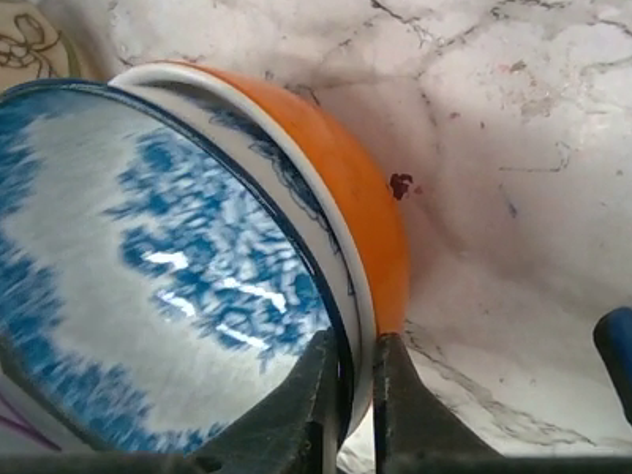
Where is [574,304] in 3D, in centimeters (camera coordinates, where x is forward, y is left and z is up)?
(16.5, -7.2, -1.9)

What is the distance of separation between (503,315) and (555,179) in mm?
47

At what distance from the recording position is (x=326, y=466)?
3.10 inches

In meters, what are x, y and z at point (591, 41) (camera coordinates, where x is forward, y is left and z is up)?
(0.140, -0.064, 0.046)

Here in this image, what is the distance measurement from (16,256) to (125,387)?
0.168 ft

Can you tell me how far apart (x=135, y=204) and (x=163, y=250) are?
0.018m

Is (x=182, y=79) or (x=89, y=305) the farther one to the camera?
(x=89, y=305)

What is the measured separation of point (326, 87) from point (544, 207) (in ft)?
0.260

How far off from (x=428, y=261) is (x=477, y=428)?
62 mm

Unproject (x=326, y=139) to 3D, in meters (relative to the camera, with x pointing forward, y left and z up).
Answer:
(0.156, -0.003, 0.024)

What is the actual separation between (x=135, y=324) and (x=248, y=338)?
38mm

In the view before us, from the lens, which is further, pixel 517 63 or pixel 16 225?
pixel 16 225

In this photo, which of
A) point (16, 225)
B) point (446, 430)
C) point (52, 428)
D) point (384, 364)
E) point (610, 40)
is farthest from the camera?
point (52, 428)

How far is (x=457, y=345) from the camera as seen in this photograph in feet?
0.652

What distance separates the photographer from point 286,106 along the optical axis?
0.152 metres

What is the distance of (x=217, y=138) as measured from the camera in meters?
0.134

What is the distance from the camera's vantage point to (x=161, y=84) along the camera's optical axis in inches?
6.01

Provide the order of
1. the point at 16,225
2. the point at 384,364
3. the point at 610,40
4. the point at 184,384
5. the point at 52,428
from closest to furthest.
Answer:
the point at 384,364 → the point at 610,40 → the point at 16,225 → the point at 184,384 → the point at 52,428

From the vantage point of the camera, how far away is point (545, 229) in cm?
16.3

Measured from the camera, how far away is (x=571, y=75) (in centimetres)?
14.5

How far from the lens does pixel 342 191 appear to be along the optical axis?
0.473ft

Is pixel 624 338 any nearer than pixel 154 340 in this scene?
Yes

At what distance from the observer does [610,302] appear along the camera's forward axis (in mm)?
157
